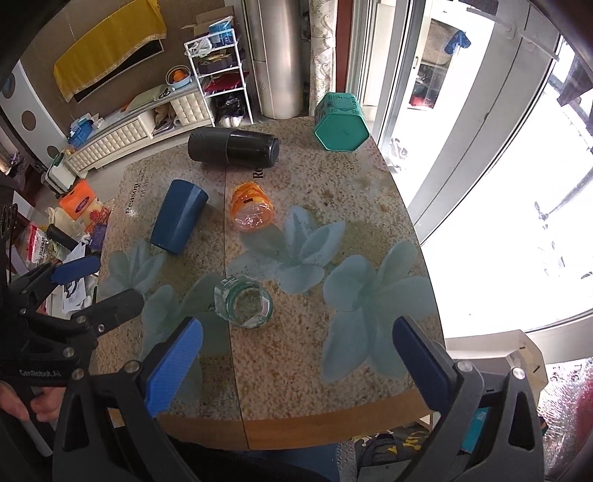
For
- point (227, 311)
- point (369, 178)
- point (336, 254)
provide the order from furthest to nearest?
point (369, 178) > point (336, 254) > point (227, 311)

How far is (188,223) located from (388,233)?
0.336m

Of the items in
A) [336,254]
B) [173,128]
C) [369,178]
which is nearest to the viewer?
[336,254]

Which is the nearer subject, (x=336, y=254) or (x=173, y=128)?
(x=336, y=254)

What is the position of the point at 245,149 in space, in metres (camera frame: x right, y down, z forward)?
(-0.097, -0.185, 0.373)

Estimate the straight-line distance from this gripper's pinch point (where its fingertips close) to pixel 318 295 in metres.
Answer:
0.205

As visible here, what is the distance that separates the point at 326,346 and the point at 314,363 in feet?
0.099

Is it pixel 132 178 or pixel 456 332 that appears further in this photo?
pixel 456 332

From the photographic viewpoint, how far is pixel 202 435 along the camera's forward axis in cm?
24.8

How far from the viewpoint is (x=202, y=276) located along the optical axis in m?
0.348

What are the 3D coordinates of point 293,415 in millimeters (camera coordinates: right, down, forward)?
(-8, 232, 264)

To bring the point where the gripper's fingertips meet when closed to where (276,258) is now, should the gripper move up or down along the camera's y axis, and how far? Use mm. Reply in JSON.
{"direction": "up", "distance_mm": 27}

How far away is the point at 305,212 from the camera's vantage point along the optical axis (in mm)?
383

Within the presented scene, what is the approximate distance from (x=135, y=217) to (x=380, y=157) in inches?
21.52

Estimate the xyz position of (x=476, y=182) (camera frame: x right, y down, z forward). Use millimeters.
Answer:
(503, -199, 477)

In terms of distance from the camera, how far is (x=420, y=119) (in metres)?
1.509

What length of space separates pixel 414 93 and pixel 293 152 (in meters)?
1.642

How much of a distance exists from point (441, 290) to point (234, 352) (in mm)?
836

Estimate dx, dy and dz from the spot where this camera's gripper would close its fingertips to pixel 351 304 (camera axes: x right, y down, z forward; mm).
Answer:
(75, 40, 194)

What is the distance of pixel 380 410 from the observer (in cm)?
25.9

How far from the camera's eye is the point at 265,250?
1.183 feet

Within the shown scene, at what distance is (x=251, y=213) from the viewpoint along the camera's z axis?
330 mm

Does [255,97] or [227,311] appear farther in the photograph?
[255,97]

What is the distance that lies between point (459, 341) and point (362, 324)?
33.9cm

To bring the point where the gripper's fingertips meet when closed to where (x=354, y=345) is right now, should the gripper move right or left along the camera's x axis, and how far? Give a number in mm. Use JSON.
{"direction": "right", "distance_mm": 79}

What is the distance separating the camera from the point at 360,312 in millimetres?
318

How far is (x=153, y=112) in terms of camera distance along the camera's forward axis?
144.1 cm
